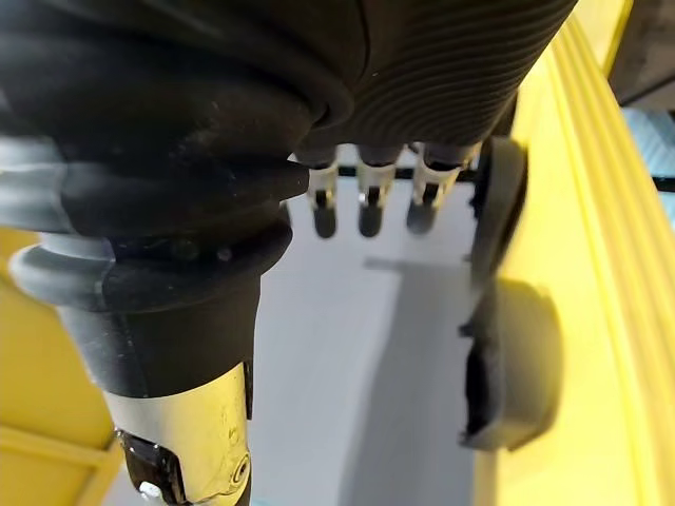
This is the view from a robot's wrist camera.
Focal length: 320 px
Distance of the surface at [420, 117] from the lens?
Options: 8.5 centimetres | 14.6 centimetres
8.5 centimetres
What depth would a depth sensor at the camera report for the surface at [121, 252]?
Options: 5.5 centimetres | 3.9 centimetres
5.5 centimetres
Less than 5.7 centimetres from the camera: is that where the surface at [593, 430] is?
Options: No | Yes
No
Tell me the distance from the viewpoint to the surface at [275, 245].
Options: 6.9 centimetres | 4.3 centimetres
6.9 centimetres
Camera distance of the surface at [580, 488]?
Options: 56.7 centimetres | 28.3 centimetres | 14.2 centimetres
14.2 centimetres
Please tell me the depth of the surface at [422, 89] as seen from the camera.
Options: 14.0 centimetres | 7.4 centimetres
7.4 centimetres
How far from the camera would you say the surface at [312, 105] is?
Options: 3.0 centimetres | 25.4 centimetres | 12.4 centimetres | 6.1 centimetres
6.1 centimetres
